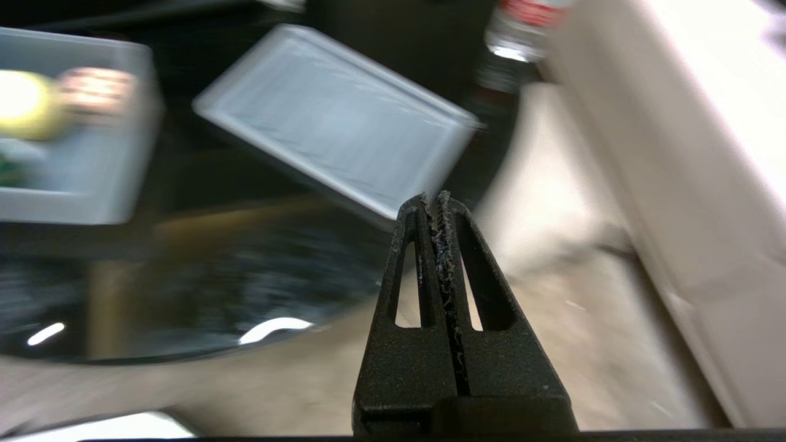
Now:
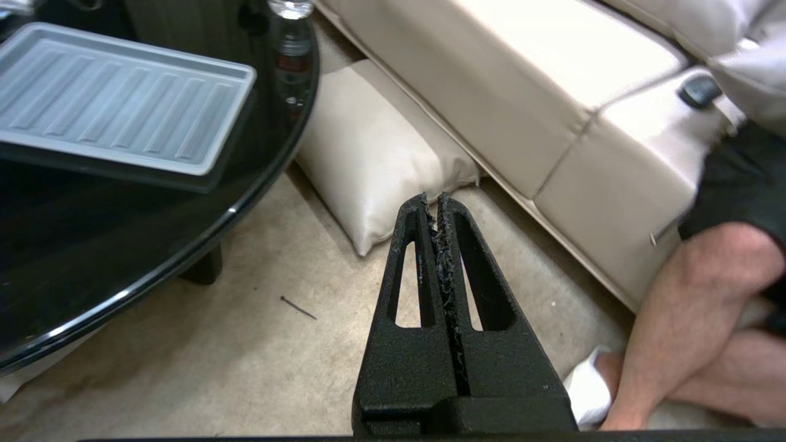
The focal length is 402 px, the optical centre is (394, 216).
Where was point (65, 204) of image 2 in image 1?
[279, 213]
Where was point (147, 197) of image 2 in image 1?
[343, 226]
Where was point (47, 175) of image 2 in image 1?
[271, 180]
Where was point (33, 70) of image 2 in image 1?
[278, 71]
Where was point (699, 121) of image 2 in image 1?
out of view
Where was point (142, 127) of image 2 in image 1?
[352, 151]
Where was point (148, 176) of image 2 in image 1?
[348, 204]
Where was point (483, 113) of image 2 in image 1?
[663, 191]
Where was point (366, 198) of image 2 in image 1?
[505, 235]
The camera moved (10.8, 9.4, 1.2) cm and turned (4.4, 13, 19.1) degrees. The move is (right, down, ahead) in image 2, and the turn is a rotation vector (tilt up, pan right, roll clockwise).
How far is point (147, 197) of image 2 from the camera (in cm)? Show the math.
In image 1: (343, 226)
Lens distortion: small
With the camera's turn undone = (343, 226) rotated by (-4.4, -13, -19.1) degrees = (259, 291)
Disparity in x = 259 − 147 = 112 px
Pixels from centre = 259 − 394 = -135 px
Depth = (focal length × move right − pixels from centre × move ahead) ÷ disparity = (402 × 10.8 − (-135) × 1.2) ÷ 112 = (4341.6 − (-162)) ÷ 112 = 4503.6 ÷ 112 = 40.2 cm
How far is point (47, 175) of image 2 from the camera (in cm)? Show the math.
In image 1: (271, 180)
Lens distortion: small
With the camera's turn undone = (271, 180) rotated by (-4.4, -13, -19.1) degrees = (163, 271)
Disparity in x = 163 − 47 = 116 px
Pixels from centre = 163 − 394 = -231 px
Depth = (focal length × move right − pixels from centre × move ahead) ÷ disparity = (402 × 10.8 − (-231) × 1.2) ÷ 116 = (4341.6 − (-277.2)) ÷ 116 = 4618.8 ÷ 116 = 39.8 cm
